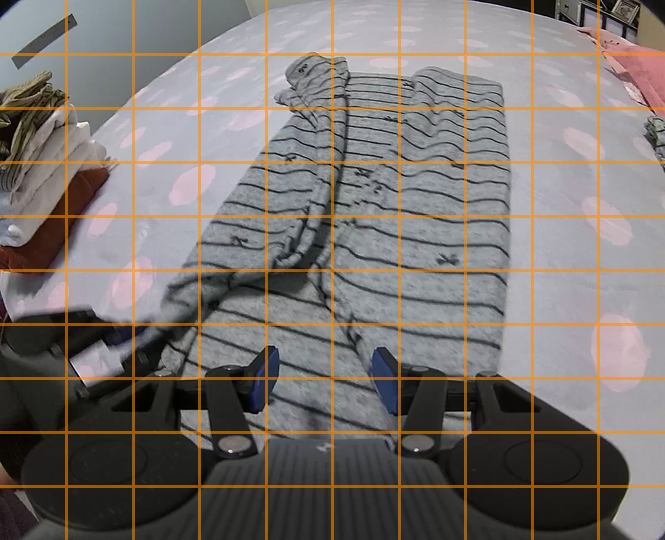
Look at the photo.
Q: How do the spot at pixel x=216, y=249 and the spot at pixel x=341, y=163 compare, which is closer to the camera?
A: It looks like the spot at pixel x=216, y=249 is nearer.
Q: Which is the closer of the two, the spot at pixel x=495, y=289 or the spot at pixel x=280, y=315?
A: The spot at pixel x=495, y=289 is nearer.
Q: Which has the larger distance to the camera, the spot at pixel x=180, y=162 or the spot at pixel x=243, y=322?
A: Looks like the spot at pixel x=180, y=162.
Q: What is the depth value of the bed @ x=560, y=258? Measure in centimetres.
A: Depth: 22.2 centimeters.
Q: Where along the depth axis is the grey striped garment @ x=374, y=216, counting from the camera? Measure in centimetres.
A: It's roughly 27.3 centimeters from the lens.
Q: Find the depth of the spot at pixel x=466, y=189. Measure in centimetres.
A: I'd say 27.2 centimeters.
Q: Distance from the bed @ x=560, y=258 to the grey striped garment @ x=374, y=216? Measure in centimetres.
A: The distance is about 17.9 centimeters.
